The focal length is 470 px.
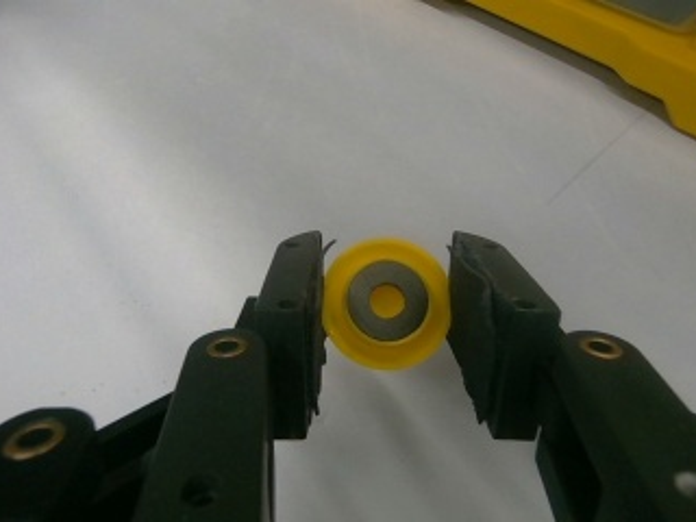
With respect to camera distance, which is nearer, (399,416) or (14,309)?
(399,416)

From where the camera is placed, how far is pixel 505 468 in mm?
123

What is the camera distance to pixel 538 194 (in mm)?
170

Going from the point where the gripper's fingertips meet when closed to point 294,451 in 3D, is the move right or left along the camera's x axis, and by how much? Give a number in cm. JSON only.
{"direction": "left", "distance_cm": 2.4}

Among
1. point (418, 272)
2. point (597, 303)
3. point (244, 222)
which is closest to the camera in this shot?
point (418, 272)

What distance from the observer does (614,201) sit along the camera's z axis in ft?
0.547

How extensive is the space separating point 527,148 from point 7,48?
0.254 meters

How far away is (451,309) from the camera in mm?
91

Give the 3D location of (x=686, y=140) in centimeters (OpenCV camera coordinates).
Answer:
(13.0, -4.6, 17.9)

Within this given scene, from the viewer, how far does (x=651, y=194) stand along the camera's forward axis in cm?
16.7

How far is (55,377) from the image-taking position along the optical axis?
142mm

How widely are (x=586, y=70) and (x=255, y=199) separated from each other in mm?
153

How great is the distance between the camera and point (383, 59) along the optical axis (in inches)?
8.50

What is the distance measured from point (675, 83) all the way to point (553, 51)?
0.188 ft

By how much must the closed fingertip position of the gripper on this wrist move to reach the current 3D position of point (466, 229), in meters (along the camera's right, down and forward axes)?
(0.032, -0.017, 0.052)

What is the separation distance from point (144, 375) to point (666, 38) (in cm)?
21.5

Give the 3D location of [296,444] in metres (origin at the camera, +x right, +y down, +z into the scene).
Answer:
(-0.014, 0.050, 0.129)

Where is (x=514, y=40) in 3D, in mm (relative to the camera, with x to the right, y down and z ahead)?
(77, -102, 218)

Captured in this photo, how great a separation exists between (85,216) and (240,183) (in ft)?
0.190

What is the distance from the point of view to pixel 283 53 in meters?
0.222

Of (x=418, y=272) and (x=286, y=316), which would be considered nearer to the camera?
(x=286, y=316)

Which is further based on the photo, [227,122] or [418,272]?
[227,122]

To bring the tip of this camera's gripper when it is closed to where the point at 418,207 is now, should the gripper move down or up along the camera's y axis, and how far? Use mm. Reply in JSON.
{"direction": "up", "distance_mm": 26}

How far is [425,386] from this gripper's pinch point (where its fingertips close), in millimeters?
40

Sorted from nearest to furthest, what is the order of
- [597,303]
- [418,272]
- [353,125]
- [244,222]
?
[418,272] < [597,303] < [244,222] < [353,125]

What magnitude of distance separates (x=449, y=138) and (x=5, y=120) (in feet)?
0.631

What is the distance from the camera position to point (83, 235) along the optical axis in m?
0.170
